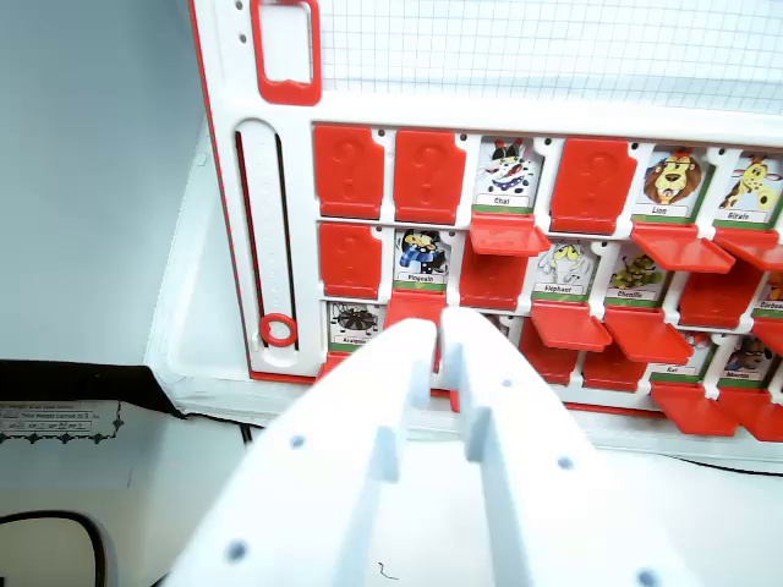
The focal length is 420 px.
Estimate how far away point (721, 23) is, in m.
0.139
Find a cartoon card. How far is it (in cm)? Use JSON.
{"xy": [509, 164], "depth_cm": 17.2}
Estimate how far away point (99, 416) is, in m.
0.242
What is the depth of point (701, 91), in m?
0.150
